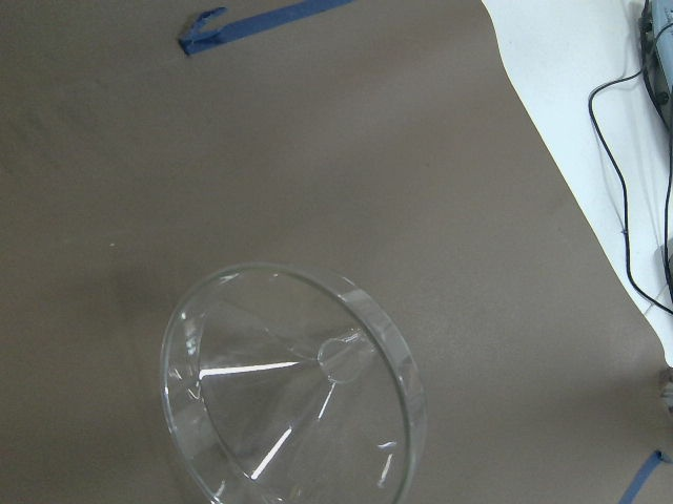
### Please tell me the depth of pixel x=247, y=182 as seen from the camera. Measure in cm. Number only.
25.7

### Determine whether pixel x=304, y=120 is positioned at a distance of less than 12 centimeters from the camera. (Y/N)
N

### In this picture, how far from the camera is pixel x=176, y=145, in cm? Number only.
24.2

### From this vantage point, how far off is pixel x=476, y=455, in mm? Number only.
293

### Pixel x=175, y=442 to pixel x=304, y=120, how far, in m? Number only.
0.181

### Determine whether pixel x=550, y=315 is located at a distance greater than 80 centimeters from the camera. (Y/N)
N

